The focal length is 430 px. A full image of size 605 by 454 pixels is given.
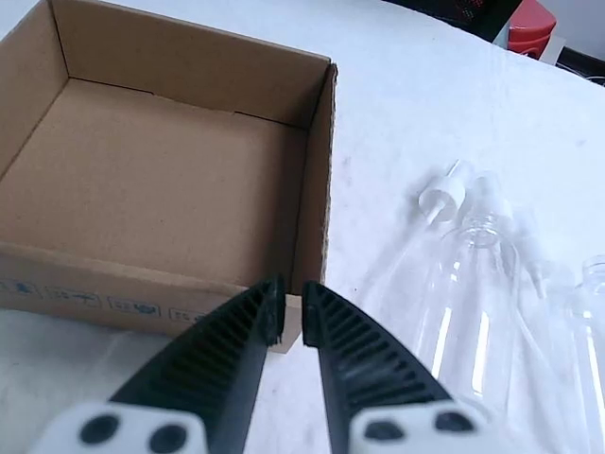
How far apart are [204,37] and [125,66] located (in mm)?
62

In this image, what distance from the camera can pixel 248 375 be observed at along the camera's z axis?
10.3 cm

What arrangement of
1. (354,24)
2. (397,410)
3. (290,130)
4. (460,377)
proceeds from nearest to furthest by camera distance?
(397,410), (460,377), (290,130), (354,24)

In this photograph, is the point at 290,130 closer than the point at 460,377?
No

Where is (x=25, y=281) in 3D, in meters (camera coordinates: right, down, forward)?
(-0.111, 0.021, 0.167)

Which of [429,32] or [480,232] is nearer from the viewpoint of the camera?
[480,232]

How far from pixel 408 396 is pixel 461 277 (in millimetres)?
199

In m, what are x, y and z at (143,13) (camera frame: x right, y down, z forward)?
(-0.099, -0.126, 0.253)

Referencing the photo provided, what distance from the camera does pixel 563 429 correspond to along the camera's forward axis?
8.89 inches

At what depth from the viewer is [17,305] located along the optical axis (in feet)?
0.632

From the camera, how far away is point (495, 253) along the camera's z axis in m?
0.286

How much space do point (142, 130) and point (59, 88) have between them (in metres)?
0.061

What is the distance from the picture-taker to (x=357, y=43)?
41.6 cm

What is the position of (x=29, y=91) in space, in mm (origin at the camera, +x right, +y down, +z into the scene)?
(-166, -80, 252)

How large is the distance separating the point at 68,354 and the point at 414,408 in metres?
0.172

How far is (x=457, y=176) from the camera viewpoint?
0.322 meters

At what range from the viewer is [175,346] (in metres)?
0.103

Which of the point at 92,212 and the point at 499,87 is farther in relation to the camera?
the point at 499,87

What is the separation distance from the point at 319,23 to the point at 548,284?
324 mm

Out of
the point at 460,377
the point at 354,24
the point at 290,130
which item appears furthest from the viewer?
the point at 354,24

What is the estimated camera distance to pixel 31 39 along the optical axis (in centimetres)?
24.3

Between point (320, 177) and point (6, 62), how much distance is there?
0.178 metres

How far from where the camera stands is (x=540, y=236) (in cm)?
30.5
